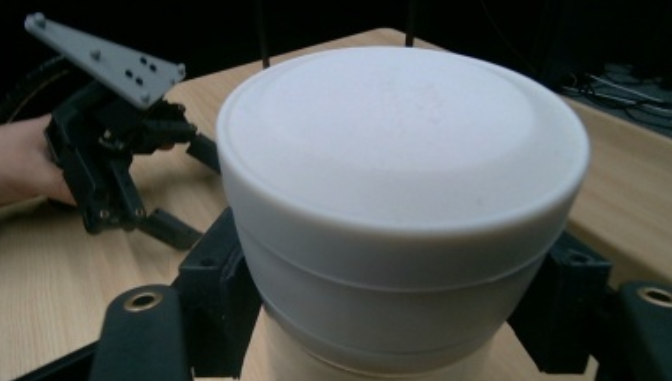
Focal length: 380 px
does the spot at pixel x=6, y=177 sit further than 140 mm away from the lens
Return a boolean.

true

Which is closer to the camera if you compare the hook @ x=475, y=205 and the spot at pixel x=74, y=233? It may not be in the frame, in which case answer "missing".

missing

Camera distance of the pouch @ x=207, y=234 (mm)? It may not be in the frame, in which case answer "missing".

missing

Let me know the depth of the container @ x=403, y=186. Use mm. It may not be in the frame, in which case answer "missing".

54 mm

